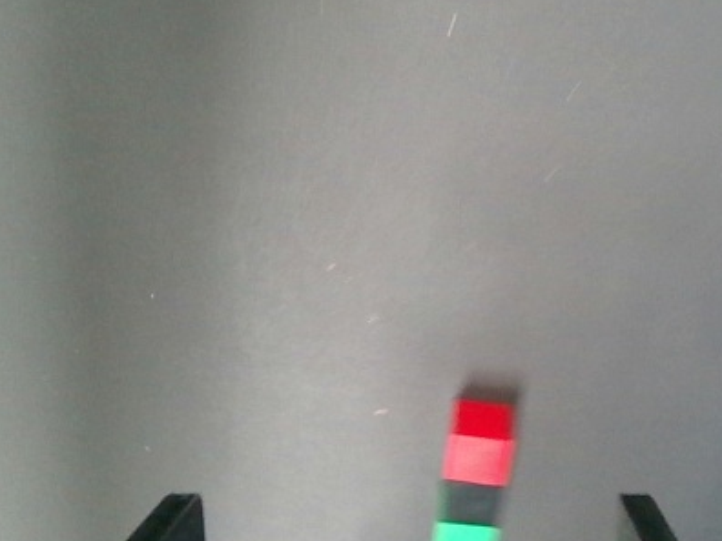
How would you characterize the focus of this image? The image is somewhat soft, with blurred edges on the objects near the bottom.
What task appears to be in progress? The gripper appears to be handling or approaching small coloured blocks, although the exact goal is not clear from this single image.
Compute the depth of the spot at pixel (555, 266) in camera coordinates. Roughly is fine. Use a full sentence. From the lens, the spot at pixel (555, 266) is about 38 cm away.
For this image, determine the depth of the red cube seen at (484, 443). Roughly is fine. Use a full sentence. The camera sees the red cube seen at (484, 443) at a depth of 39 cm.
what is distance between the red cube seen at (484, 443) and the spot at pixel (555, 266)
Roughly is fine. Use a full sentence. The actual distance between the red cube seen at (484, 443) and the spot at pixel (555, 266) is close to 11 cm.
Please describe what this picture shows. The picture shows a plain grey surface with small light specks and scratches, a red block and a partly visible green block near the bottom, and two dark gripper tips at the lower edge.
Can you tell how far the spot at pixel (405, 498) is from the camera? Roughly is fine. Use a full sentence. The distance from the camera to the spot at pixel (405, 498) is 46 cm.
